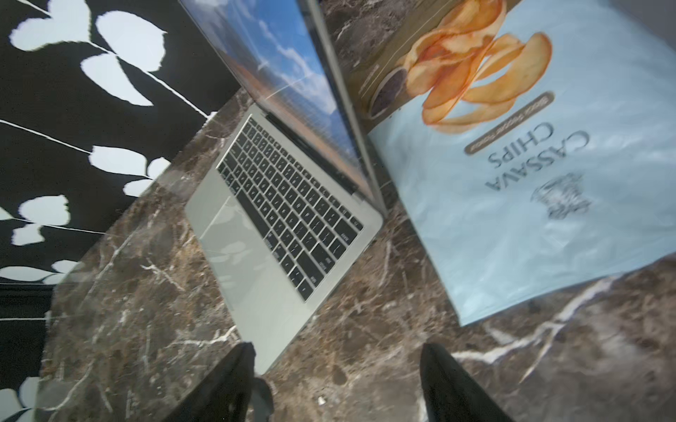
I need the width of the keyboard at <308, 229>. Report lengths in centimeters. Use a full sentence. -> The width across the keyboard at <308, 229> works out to 10.1cm.
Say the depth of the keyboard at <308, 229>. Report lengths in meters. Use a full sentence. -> The z-distance from the camera to the keyboard at <308, 229> is 0.280m.
